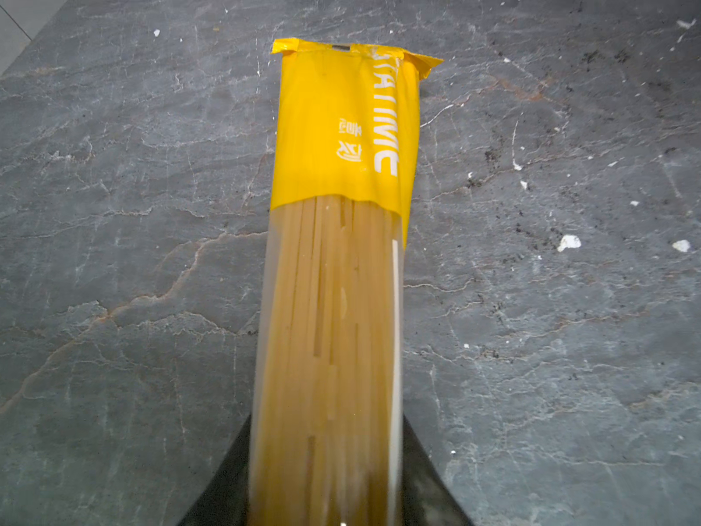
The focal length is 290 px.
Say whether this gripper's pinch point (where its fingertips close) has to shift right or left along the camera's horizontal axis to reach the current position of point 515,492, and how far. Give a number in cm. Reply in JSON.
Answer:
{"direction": "right", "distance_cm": 7.4}

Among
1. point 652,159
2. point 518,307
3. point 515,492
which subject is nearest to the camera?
point 515,492

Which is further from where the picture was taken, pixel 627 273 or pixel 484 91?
pixel 484 91

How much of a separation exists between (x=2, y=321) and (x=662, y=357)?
0.346 meters

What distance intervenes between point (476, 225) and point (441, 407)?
92mm

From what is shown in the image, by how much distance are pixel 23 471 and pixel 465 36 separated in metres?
0.376

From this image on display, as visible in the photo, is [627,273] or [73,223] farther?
[73,223]

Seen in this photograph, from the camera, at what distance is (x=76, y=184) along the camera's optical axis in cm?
19.8

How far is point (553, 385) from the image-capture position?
0.464 feet

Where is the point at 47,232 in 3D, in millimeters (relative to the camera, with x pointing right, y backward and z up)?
(-207, -183, 20)

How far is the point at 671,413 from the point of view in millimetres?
137

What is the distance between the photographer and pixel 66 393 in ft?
0.476

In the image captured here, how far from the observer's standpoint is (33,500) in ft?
0.421

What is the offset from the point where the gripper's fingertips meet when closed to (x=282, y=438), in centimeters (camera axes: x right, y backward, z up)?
(-0.6, 3.1, 1.1)

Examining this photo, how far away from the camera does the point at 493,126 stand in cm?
20.0

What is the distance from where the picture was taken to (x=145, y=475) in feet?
0.429

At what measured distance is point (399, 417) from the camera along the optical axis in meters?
0.073

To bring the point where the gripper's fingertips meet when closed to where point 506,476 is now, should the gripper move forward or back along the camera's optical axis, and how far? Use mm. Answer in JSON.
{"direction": "forward", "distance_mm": 33}

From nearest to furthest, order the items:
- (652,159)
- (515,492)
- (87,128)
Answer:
(515,492) < (652,159) < (87,128)

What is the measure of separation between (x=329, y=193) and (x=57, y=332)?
0.597 ft

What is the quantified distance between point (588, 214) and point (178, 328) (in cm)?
23.4

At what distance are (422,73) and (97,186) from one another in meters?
0.232

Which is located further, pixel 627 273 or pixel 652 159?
pixel 652 159

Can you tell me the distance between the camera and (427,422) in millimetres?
137

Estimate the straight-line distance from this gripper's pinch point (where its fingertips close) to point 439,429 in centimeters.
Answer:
6.5

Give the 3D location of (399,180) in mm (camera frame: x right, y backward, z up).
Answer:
(18, -113, 30)

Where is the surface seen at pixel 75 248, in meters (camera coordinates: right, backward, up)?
(-0.180, -0.178, 0.009)
